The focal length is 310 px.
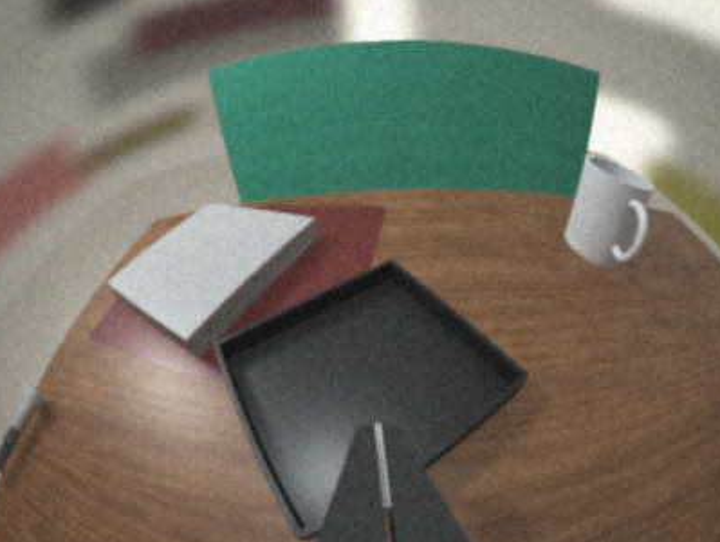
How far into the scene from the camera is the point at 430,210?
355 millimetres

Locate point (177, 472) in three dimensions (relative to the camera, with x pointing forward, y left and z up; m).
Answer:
(0.135, 0.113, -0.121)

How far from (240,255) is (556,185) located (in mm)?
850

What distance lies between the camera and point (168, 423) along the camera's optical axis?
6.37 inches

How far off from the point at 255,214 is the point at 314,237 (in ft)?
0.258

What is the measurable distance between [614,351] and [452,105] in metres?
0.639

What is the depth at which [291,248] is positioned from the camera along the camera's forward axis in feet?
0.928

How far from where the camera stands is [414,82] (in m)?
0.602

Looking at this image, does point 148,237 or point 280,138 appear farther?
point 280,138

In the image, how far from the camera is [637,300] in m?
0.215

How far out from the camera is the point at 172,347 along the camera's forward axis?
0.706ft

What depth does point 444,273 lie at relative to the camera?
0.263 metres

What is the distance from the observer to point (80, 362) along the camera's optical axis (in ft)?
0.666

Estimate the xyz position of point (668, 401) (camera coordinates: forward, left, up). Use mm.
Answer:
(132, -239, -91)

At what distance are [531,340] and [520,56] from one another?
0.698 metres

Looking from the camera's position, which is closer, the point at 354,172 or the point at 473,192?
the point at 473,192
